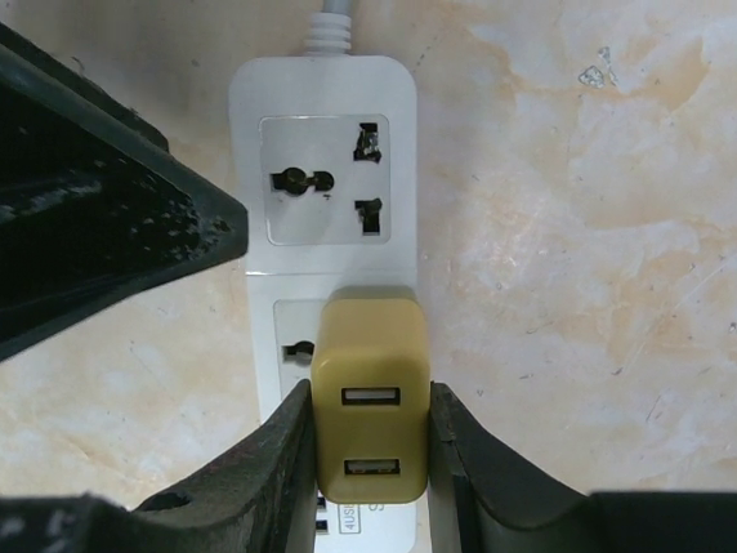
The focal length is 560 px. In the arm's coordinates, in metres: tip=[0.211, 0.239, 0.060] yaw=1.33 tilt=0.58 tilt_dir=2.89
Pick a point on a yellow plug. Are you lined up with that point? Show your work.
Yellow plug: pixel (369, 368)
Spot straight below the gripper: (379, 389)
Gap right in the image ≈ -0.002 m
Gap up in the image ≈ 0.017 m
Image right, in the arm's axes = (cos(yaw), sin(yaw)) = (cos(1.33), sin(1.33)) = (0.238, 0.971)
Image up, in the arm's axes = (-sin(yaw), cos(yaw)) = (-0.971, 0.238)
Move = gap right · image right + gap up · image up = -0.002 · (0.238, 0.971) + 0.017 · (-0.971, 0.238) = (-0.017, 0.002) m
Target = tip + move = (0.211, 0.239) + (-0.017, 0.002) = (0.194, 0.241) m
Distance to move = √((-0.017)² + 0.002²) = 0.017 m
Lined up (within 0.02 m)? 0.017 < 0.02, so yes
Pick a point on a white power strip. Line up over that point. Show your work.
White power strip: pixel (324, 108)
Spot straight below the gripper: (379, 389)
Gap right in the image ≈ -0.014 m
Gap up in the image ≈ 0.072 m
Image right, in the arm's axes = (cos(yaw), sin(yaw)) = (cos(1.33), sin(1.33)) = (0.238, 0.971)
Image up, in the arm's axes = (-sin(yaw), cos(yaw)) = (-0.971, 0.238)
Move = gap right · image right + gap up · image up = -0.014 · (0.238, 0.971) + 0.072 · (-0.971, 0.238) = (-0.073, 0.004) m
Target = tip + move = (0.211, 0.239) + (-0.073, 0.004) = (0.138, 0.243) m
Distance to move = √((-0.073)² + 0.004²) = 0.073 m
Lined up to begin with (within 0.02 m)? 0.073 ≥ 0.02, so no
